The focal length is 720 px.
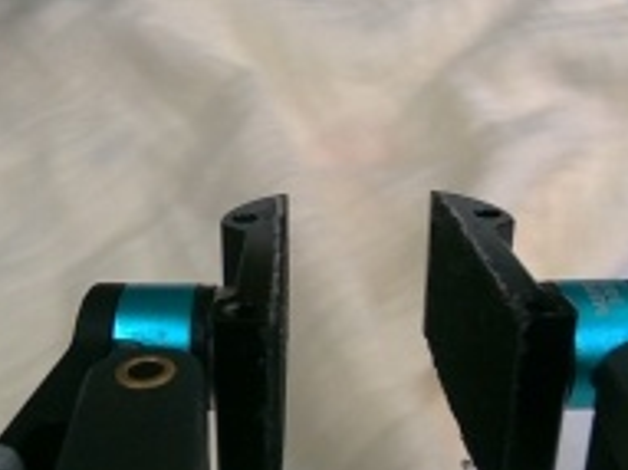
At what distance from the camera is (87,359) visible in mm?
74

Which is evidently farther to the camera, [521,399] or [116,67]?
[116,67]

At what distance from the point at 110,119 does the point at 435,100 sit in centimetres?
11.6

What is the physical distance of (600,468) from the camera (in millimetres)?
73

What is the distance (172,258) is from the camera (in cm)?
22.2

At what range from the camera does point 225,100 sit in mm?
250

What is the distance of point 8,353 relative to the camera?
0.667 ft

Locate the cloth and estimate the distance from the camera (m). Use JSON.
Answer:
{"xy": [248, 83], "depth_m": 0.245}

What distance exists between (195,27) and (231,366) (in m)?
0.217

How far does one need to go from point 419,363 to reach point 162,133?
0.123 m

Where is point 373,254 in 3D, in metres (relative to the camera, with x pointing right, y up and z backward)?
(0.018, -0.006, -0.220)

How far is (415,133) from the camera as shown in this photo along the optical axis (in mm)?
248

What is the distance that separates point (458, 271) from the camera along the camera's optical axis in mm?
97

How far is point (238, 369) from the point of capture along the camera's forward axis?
0.250 feet

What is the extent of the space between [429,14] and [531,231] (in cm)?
9.6

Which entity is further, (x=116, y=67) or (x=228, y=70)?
(x=116, y=67)

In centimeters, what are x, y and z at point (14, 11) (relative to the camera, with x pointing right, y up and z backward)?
(-12.6, 9.4, -29.4)

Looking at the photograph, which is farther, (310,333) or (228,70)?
(228,70)
